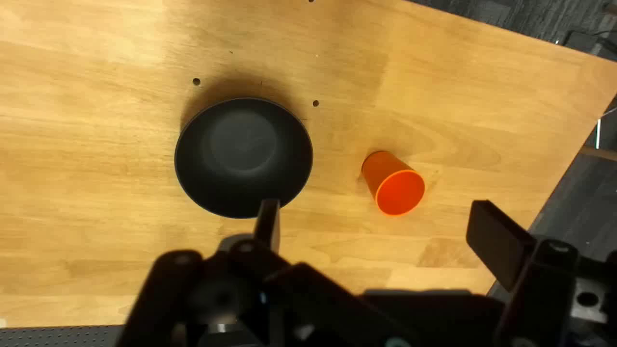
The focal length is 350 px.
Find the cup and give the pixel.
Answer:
[393, 185]

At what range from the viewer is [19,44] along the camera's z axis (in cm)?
39.5

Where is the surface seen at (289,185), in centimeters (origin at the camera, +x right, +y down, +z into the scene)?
(-2.9, 1.6, 51.2)

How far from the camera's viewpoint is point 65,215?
1.649 ft

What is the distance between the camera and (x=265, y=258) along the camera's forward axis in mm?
109

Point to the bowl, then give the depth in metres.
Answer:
(243, 149), 0.508 metres

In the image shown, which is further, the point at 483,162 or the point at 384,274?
the point at 384,274

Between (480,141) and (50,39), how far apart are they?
0.618 m

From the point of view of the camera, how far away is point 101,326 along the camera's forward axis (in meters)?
0.619

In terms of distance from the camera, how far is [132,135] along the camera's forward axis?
0.468 meters

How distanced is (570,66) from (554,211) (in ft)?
5.017

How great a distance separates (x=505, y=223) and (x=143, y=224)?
519 mm

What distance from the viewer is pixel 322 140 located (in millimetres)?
530

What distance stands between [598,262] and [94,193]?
0.549m

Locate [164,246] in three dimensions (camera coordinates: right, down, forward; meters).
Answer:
(-0.230, 0.114, 0.561)

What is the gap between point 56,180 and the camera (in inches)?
18.73

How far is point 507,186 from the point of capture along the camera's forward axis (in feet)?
2.162

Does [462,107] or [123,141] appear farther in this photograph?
[462,107]

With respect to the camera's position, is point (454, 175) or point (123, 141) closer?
point (123, 141)
